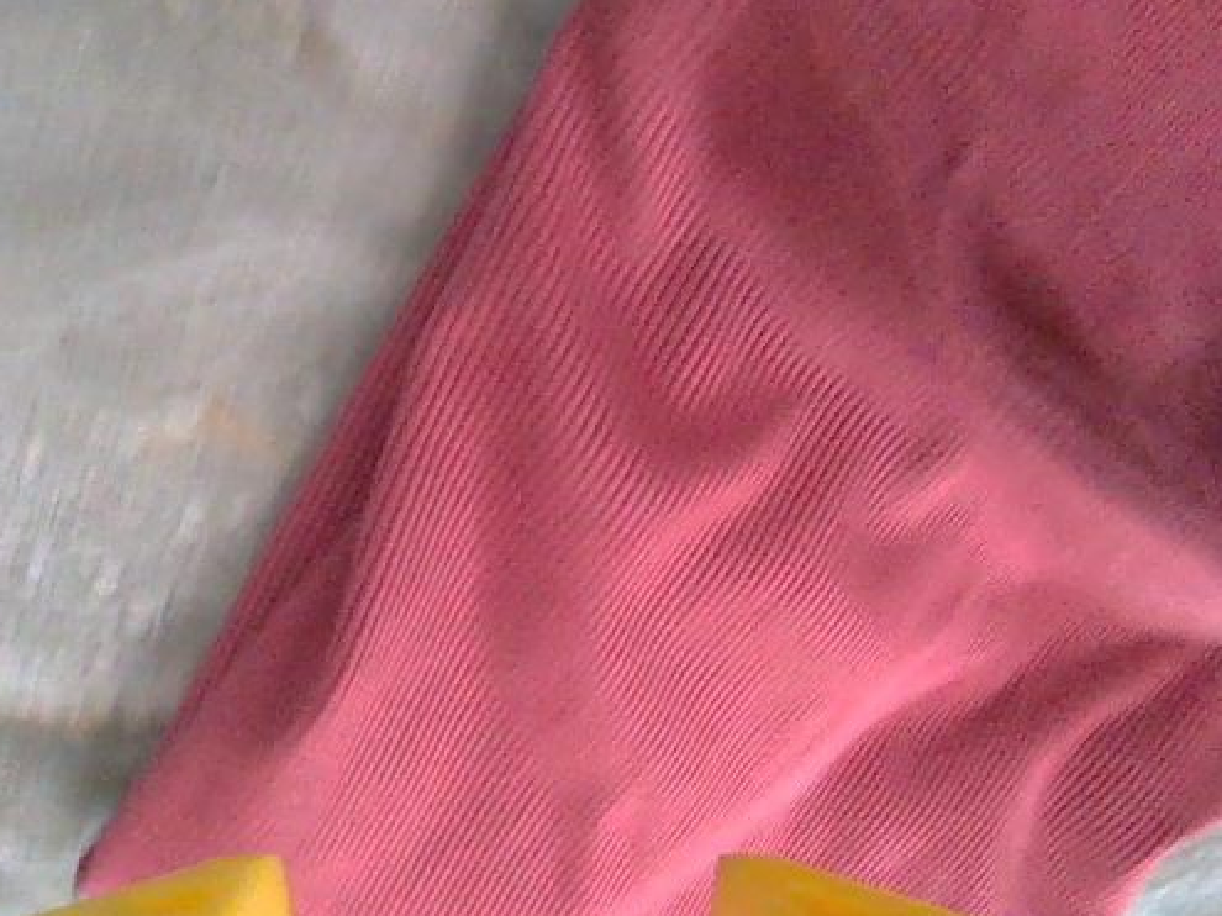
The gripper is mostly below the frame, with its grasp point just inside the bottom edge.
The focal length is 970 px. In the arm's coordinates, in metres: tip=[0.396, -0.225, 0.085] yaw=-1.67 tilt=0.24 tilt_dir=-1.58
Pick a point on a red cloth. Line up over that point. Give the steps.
Red cloth: at (783, 487)
Where the gripper would land: (414, 648)
Gap right in the image ≈ 0.054 m
Gap up in the image ≈ 0.019 m
Image right, in the arm's axes = (cos(yaw), sin(yaw)) = (cos(-1.67), sin(-1.67)) = (-0.099, -0.995)
Image up, in the arm's axes = (-sin(yaw), cos(yaw)) = (0.995, -0.099)
Move = gap right × image right + gap up × image up = 0.054 × (-0.099, -0.995) + 0.019 × (0.995, -0.099) = (0.014, -0.056) m
Target = tip + move = (0.396, -0.225) + (0.014, -0.056) = (0.410, -0.281) m
Distance to move = √(0.014² + (-0.056)²) = 0.058 m
Lined up already (within 0.02 m)? 0.058 ≥ 0.02, so no
